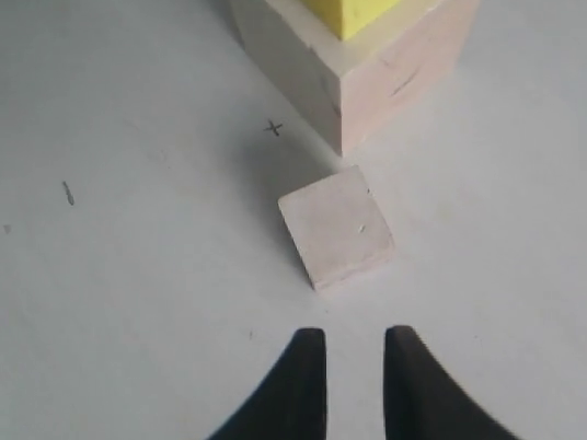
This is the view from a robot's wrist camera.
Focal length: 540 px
The small cube at 334,221 lies ahead of the gripper tips, along the gripper axis, by 10.9 cm.
Depth-wise, along the approach, the yellow cube at 346,2 lies in front of the fingers by 9.6 cm.
The wooden cube at 346,85 lies ahead of the gripper tips, along the gripper axis, by 11.2 cm.
